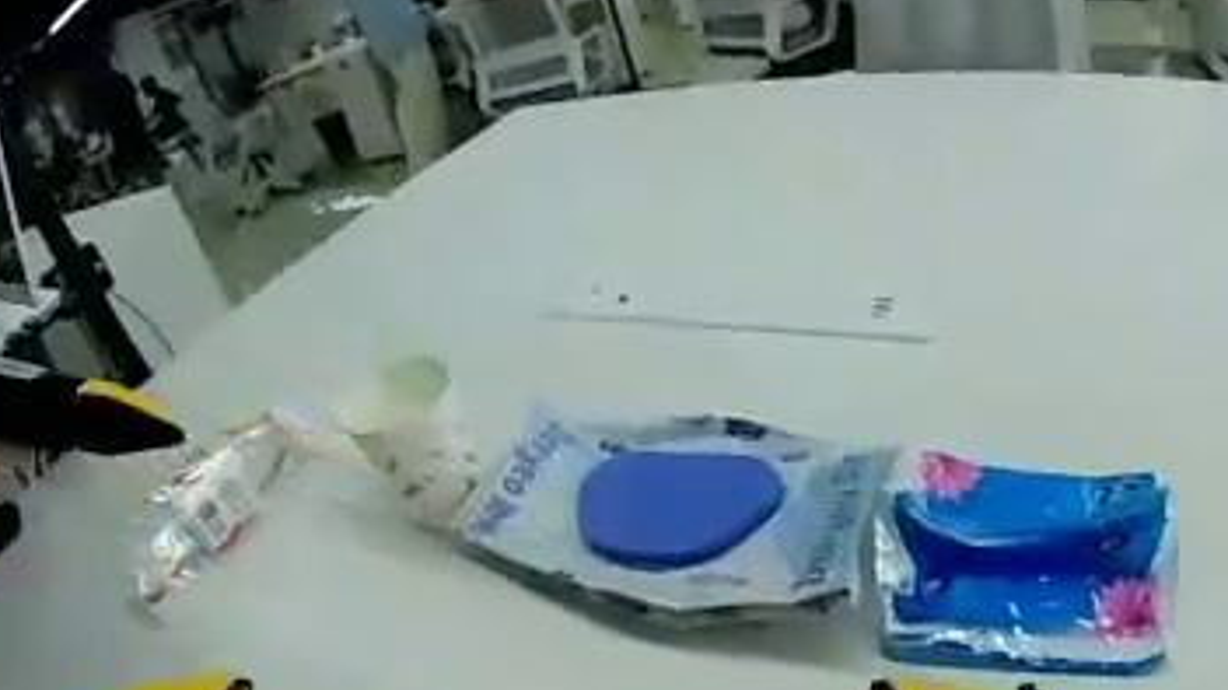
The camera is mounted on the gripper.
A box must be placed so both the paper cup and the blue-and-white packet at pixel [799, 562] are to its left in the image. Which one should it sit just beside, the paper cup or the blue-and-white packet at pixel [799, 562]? the blue-and-white packet
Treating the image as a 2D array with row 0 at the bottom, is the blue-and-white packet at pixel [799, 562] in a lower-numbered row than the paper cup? yes
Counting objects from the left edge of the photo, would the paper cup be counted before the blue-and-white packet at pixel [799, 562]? yes
